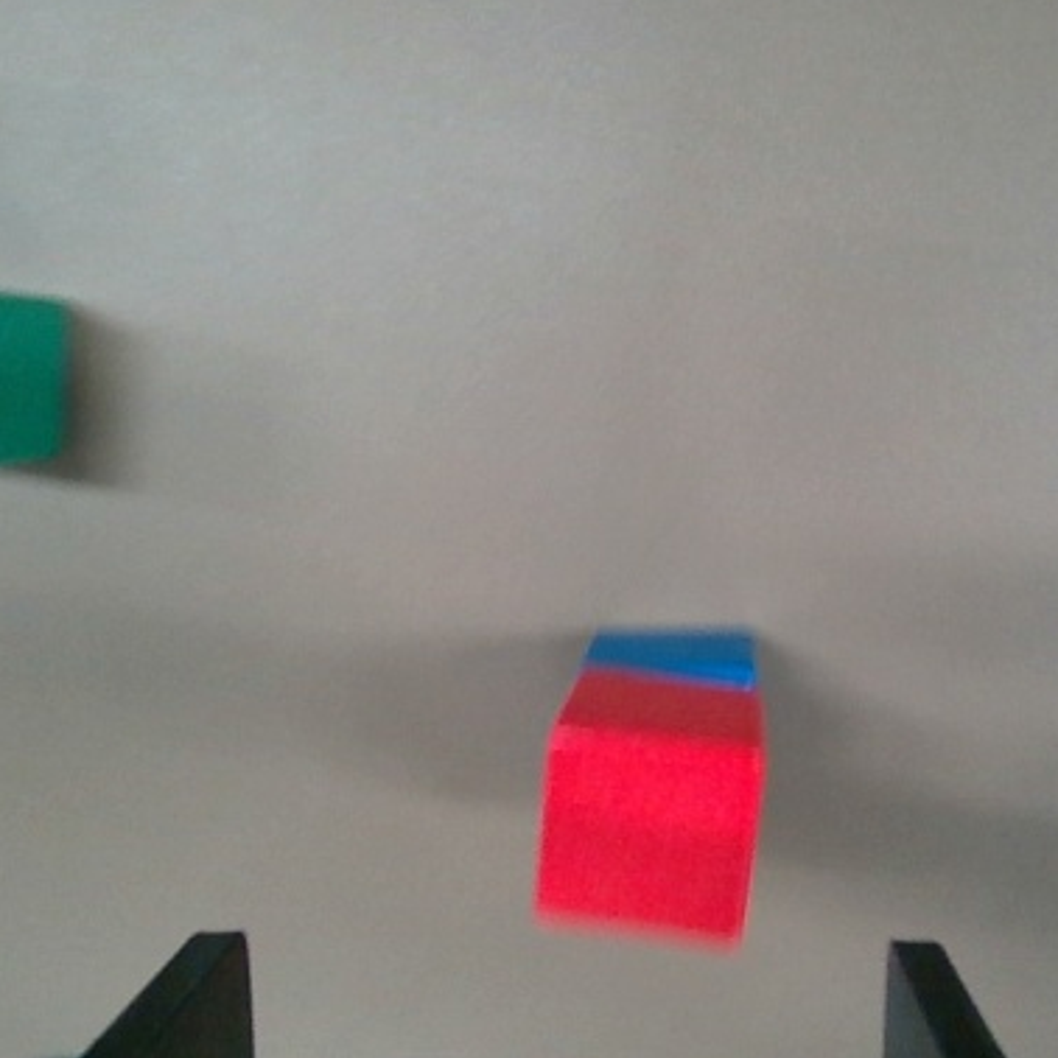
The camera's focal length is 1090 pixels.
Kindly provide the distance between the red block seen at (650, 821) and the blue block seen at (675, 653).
Around 3.0 in
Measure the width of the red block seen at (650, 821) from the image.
Around 2.0 in
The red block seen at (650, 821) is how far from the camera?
Around 10.0 in
